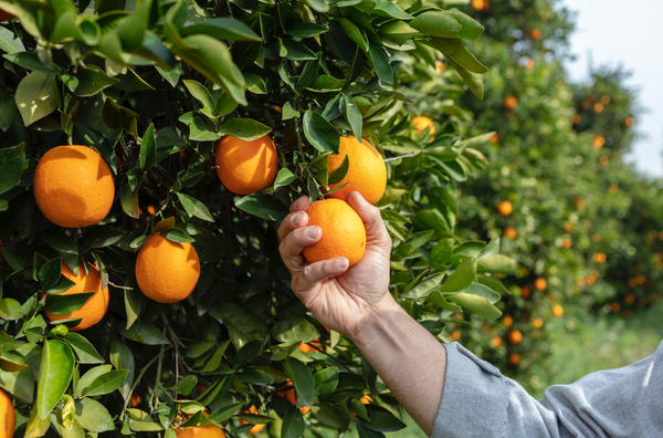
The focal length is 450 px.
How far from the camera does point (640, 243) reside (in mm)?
6367

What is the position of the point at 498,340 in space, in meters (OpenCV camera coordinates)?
(1.13, 0.82, 3.04)

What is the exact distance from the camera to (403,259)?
101cm

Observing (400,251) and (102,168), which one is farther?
(400,251)

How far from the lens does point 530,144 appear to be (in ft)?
10.4

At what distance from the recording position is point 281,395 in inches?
41.1

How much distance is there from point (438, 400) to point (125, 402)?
1.84ft

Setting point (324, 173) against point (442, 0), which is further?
point (442, 0)

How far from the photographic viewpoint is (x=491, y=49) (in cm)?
327

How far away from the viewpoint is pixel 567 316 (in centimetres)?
368

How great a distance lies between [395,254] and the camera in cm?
98

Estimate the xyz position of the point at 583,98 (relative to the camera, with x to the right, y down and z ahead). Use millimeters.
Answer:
(3965, -1883, 7051)

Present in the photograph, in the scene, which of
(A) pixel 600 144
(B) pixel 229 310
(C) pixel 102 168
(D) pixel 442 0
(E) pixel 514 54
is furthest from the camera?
(A) pixel 600 144

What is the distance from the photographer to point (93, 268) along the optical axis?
0.75 meters

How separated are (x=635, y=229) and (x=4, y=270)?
7.69m

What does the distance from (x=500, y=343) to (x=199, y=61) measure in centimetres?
312

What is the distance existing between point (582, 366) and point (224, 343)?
4674 mm

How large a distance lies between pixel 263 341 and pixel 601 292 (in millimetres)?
6217

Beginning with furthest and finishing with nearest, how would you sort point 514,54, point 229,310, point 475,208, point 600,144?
point 600,144
point 514,54
point 475,208
point 229,310

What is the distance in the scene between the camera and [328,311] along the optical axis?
2.78 feet

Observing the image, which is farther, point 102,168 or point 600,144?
point 600,144

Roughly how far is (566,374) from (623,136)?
495 centimetres

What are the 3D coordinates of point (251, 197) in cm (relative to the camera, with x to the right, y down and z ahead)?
(-14, -4, 77)
